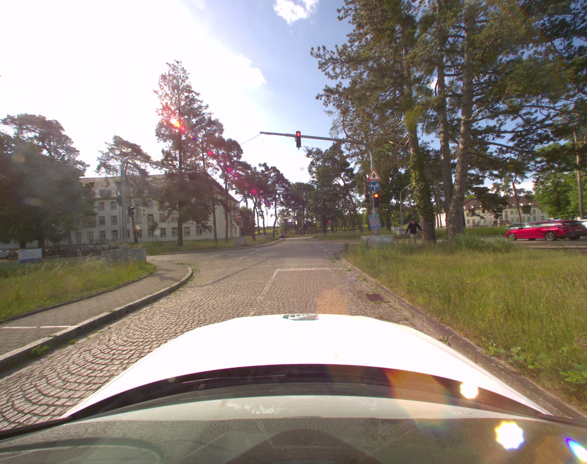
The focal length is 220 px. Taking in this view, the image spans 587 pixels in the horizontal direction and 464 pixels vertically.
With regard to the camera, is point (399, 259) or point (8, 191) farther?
point (8, 191)

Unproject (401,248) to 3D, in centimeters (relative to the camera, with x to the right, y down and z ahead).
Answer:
(483, 82, 1017)

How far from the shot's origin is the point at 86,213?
26397 millimetres

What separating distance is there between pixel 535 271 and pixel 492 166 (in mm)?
14399

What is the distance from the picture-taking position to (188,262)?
15121mm

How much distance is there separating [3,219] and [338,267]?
31.5m

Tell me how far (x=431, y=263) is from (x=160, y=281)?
9.20 meters

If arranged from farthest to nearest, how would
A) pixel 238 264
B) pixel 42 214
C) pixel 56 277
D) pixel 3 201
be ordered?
pixel 42 214
pixel 3 201
pixel 238 264
pixel 56 277

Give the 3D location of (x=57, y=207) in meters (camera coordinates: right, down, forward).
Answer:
(-25.56, -2.41, 23.39)

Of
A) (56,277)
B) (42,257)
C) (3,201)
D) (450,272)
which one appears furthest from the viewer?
(3,201)

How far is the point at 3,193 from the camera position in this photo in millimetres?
20508

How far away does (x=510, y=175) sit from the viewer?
13.1 m

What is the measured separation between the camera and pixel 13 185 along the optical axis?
82.2 ft

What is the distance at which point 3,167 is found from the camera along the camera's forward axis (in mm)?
20452

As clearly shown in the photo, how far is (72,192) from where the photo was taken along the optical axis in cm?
2429

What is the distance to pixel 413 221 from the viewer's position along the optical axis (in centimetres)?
1167

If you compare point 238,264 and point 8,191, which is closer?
point 238,264

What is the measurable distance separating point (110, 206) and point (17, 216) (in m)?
37.6

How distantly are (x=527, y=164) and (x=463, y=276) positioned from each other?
47.2 ft

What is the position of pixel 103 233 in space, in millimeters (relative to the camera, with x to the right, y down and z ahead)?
(-48993, 604, 55458)

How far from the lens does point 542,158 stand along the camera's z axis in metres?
12.0

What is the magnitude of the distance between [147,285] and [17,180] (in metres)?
30.9

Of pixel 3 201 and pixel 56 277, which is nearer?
pixel 56 277
